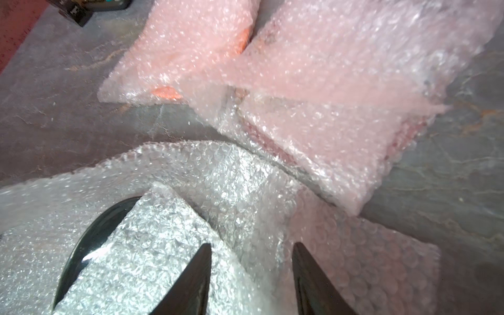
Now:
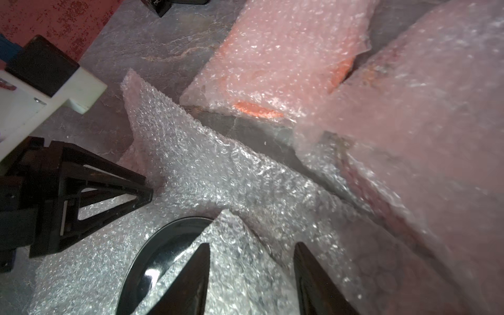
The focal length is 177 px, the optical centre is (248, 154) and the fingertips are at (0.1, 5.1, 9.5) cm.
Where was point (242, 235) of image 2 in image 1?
[172, 201]
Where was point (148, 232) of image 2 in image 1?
[86, 225]
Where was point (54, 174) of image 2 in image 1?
out of view
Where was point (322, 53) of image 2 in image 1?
[219, 32]
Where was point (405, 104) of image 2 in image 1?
[279, 59]
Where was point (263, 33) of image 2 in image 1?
[169, 23]
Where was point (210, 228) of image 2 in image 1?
[141, 201]
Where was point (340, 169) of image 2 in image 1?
[242, 125]
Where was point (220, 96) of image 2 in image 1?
[136, 85]
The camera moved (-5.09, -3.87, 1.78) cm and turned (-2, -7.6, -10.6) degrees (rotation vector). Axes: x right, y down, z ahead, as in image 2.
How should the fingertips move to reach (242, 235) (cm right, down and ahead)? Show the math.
Same point in image 1: (172, 201)
Lens distortion: small
With the camera's turn undone = (172, 201) rotated by (2, 7.6, 10.6) degrees = (193, 181)
Parallax in y = 181 - 235 = -54 px
Pixels from centre = 181 - 154 = 27 px
Depth = (focal length * move down - pixels from centre * move ahead) / parallax = (177 * (-3.87) - 27 * 1.78) / (-54) = (-684.99 - 48.06) / (-54) = -733.05 / (-54) = 13.6 cm
Right of the camera ≈ -0.4 cm
Down from the camera ≈ 5.8 cm
Offset = (right, down, depth) - fingertips = (-0.4, 5.8, 13.6) - (0.1, 5.1, 9.5) = (-0.5, 0.7, 4.1) cm
Between the fingers? no
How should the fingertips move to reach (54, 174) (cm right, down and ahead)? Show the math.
Same point in image 1: out of view, so can't triangulate
Depth ≈ 13.1 cm
Right of the camera ≈ -14.5 cm
Down from the camera ≈ 1.4 cm
Offset = (right, down, depth) - fingertips = (-14.5, 1.4, 13.1) - (0.1, 5.1, 9.5) = (-14.6, -3.7, 3.6) cm
Between the fingers? no
